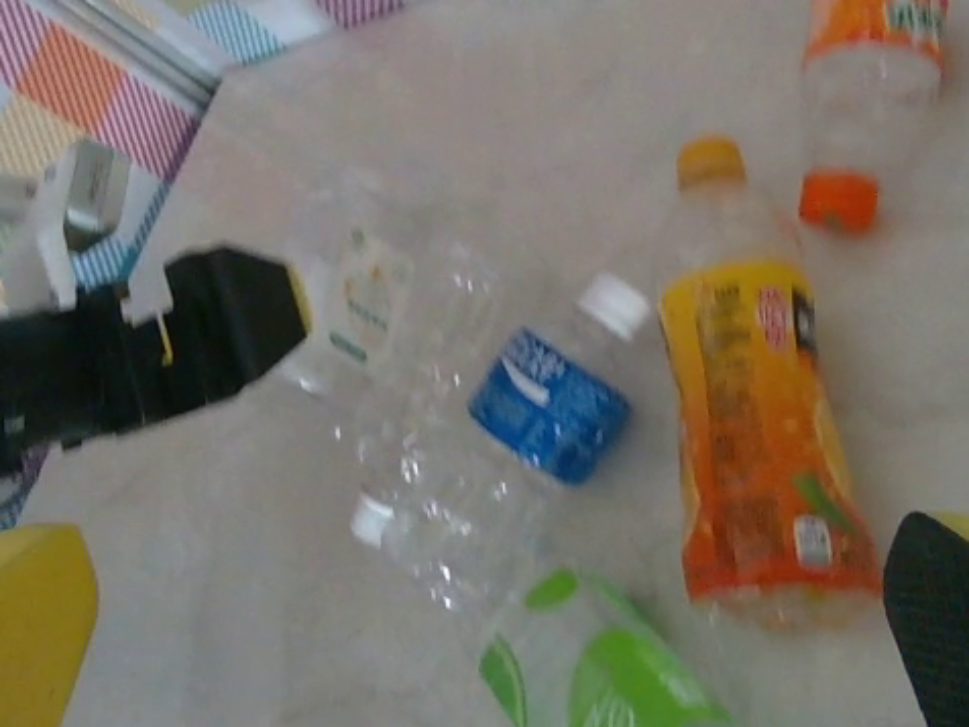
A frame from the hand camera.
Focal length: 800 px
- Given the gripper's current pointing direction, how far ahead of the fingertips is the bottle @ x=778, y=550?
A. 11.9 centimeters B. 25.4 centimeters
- A
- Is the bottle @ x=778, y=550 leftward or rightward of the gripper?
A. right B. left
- A
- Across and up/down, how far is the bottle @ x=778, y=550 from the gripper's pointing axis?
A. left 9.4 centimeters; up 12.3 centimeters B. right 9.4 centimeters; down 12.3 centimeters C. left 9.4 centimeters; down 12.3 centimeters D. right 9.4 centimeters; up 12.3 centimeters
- B
